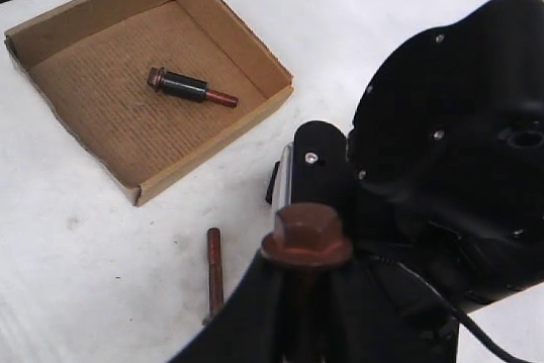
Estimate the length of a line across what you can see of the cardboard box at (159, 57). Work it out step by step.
Real size ≈ 16.3 cm
Edges: (65, 126), (228, 8)
Size in the image = √((228 − 65)² + (126 − 8)²) = 201 px
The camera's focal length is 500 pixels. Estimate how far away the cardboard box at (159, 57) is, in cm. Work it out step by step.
Depth = focal length × real size / size in the image = 500 × 16.3 / 201 = 40.5 cm
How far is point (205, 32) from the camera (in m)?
0.46
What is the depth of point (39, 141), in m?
0.37
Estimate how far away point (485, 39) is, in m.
0.14
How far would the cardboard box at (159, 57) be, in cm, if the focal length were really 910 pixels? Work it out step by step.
Depth = focal length × real size / size in the image = 910 × 16.3 / 201 = 73.8 cm
